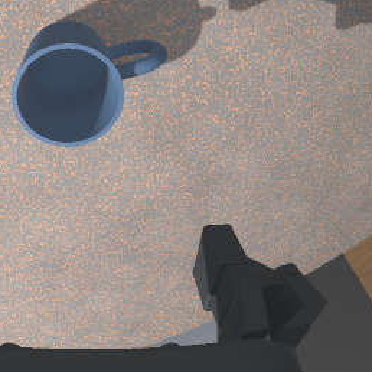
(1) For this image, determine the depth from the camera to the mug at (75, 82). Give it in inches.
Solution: 9.9 inches
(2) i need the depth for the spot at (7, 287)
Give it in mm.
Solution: 379 millimeters
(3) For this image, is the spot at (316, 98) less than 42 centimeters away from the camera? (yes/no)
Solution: yes
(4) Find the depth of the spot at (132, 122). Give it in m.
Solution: 0.294 meters
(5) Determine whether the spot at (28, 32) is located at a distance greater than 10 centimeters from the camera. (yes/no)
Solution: yes
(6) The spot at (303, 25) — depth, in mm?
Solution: 285 millimeters
